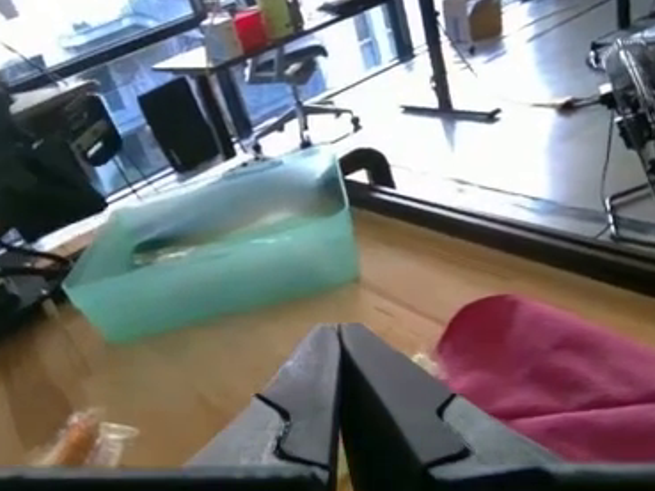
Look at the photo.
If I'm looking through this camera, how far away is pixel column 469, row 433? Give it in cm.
The depth is 6.5cm.
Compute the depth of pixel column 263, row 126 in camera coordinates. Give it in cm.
Around 366.1cm.
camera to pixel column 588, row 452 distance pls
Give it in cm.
28.1cm, roughly.
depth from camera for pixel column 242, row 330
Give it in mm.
Depth: 468mm.
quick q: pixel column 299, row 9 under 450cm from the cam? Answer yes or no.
yes
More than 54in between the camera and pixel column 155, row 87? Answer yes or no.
yes
